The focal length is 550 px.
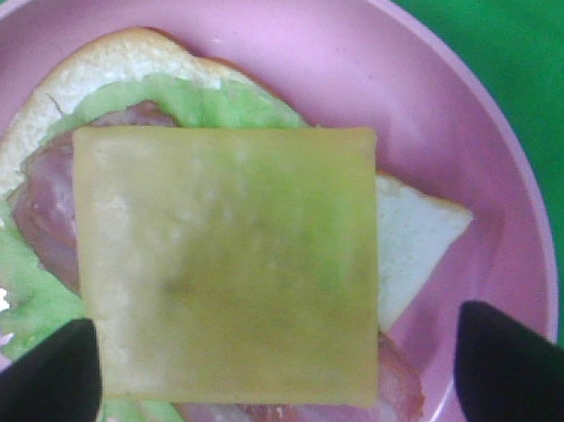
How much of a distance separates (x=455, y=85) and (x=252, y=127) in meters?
0.060

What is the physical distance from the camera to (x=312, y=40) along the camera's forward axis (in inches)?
6.90

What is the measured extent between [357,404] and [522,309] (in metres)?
0.058

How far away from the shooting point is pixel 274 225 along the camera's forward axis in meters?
0.157

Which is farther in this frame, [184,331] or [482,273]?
[482,273]

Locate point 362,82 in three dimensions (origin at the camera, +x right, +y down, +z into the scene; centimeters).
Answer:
(2.6, -4.1, 17.8)

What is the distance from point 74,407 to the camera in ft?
0.346

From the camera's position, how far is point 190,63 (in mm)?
164

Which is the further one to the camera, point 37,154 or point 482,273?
point 482,273

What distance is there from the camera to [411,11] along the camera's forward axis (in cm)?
18.8

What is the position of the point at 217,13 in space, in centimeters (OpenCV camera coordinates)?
(-2.0, -6.2, 17.4)

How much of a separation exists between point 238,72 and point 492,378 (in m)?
0.108

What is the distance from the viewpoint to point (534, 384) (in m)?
0.091

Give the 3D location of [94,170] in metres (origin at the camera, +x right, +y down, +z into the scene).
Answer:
(-0.053, -0.011, 0.155)

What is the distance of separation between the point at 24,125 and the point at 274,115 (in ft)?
0.248

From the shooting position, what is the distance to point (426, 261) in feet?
0.566

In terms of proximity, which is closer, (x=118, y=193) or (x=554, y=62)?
(x=118, y=193)

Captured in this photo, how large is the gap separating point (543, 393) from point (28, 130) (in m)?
0.150

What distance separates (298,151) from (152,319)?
0.064m

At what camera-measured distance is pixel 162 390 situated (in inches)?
6.28

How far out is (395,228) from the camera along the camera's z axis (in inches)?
6.79
